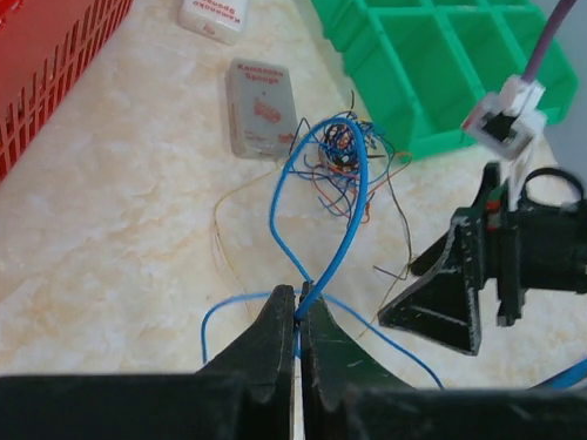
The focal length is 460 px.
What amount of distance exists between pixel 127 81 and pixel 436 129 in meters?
0.399

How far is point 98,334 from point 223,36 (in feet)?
1.163

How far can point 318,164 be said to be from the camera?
20.77 inches

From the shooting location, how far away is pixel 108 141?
439 millimetres

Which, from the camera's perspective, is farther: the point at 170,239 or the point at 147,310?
the point at 170,239

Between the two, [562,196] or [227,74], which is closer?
[227,74]

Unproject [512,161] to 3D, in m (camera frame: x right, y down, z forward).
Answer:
(0.141, -0.038, 0.294)

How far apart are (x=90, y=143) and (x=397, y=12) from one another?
0.393 meters

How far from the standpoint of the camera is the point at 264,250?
1.517 feet

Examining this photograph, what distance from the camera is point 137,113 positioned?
46.3 cm

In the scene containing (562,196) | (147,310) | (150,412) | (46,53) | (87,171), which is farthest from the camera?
(562,196)

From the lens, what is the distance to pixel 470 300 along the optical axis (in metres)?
0.300

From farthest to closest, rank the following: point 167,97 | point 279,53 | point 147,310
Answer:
point 279,53 → point 167,97 → point 147,310

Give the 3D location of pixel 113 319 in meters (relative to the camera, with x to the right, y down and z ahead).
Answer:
(-0.151, 0.083, 0.380)

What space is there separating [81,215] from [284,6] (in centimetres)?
38.8

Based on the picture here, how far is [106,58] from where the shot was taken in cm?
47.2

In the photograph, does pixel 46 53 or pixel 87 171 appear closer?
pixel 46 53

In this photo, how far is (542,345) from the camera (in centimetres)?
57.1

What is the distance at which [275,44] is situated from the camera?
1.896 feet

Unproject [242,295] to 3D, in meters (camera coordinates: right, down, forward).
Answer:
(-0.049, 0.072, 0.435)

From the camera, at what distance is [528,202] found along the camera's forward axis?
321 millimetres

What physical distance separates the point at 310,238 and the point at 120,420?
1.507ft

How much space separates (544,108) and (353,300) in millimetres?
502
